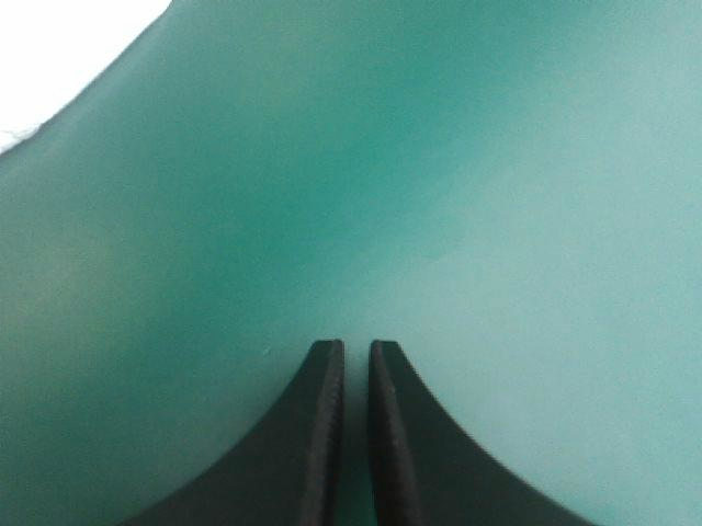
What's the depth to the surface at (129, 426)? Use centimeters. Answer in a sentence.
The depth is 12.6cm.
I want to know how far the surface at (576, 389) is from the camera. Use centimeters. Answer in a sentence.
I'd say 12.7cm.
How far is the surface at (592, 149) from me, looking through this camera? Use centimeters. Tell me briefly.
Maybe 14.9cm.
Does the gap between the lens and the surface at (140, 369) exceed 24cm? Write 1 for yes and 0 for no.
0
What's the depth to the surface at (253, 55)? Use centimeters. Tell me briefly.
Estimated at 16.2cm.
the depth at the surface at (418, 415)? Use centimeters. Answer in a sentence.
I'd say 8.7cm.
